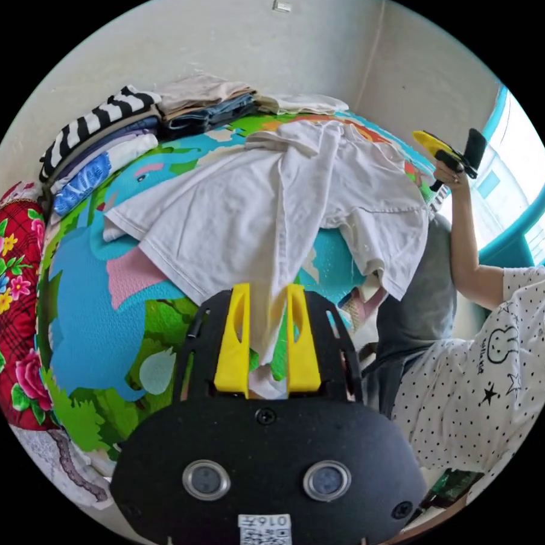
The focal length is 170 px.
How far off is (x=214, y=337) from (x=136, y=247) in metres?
0.294

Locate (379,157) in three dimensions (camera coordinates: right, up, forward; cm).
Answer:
(32.6, 35.5, 39.0)

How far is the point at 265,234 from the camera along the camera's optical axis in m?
0.261

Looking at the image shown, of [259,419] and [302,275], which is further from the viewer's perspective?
[302,275]

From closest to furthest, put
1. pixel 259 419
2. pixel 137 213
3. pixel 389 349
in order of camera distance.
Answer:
pixel 259 419 < pixel 137 213 < pixel 389 349

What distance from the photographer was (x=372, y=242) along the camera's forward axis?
0.262 meters

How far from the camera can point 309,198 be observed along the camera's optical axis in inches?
11.90

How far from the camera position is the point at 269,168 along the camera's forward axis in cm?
33.3

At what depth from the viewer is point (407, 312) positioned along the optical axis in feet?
1.502

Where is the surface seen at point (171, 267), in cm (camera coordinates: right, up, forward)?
(-15.5, 0.9, 23.5)

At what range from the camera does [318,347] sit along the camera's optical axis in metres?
0.073

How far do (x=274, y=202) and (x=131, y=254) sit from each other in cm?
27.8

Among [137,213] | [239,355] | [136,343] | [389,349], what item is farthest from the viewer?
[389,349]

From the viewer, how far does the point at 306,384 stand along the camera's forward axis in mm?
58

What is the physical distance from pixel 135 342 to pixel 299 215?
0.332 metres

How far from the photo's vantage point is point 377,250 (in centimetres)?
25.2

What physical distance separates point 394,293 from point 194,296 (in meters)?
0.333

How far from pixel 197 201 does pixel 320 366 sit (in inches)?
12.42

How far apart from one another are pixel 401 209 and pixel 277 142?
34.0 cm

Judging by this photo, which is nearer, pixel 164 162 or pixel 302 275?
pixel 302 275

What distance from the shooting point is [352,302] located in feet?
0.878

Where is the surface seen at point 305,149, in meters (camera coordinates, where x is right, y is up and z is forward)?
(0.080, 0.305, 0.357)
